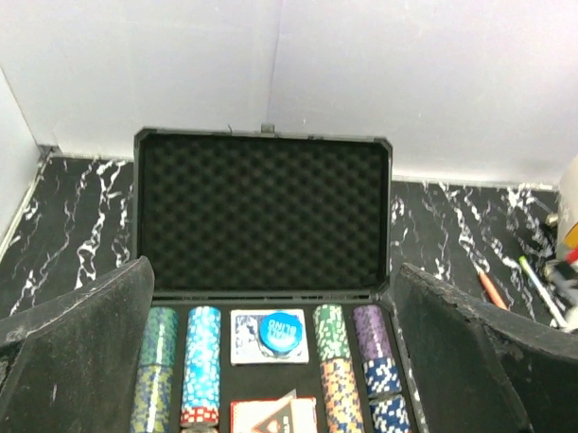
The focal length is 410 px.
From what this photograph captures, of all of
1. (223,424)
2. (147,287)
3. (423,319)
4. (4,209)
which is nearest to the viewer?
(423,319)

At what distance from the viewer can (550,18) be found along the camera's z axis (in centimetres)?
58.7

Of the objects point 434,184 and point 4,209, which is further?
point 434,184

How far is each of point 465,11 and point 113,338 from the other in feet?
2.08

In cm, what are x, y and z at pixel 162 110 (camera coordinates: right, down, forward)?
(-20.9, -17.5, 67.0)

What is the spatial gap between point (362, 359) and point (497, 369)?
1.406 ft

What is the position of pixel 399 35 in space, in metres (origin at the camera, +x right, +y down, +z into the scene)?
(0.160, -0.261, 0.594)

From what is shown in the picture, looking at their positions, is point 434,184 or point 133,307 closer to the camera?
point 133,307

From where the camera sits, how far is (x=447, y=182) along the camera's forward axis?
0.78m

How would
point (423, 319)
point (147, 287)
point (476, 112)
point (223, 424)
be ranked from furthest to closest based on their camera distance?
point (476, 112) > point (223, 424) > point (147, 287) > point (423, 319)

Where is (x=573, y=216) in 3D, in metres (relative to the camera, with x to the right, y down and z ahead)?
(0.403, 0.001, 0.584)

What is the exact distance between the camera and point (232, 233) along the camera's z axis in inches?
21.17

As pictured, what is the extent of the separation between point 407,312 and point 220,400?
364 mm

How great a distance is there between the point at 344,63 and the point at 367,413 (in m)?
0.48

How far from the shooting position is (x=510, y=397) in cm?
7.7

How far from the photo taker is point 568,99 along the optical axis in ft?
2.26

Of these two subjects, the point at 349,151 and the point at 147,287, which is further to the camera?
the point at 349,151

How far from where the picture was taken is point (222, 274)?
0.53 m

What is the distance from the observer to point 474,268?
2.179ft

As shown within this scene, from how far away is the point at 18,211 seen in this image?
61.7cm

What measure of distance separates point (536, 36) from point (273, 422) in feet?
2.09

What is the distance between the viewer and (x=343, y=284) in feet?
1.83

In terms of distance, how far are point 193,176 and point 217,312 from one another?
0.18m
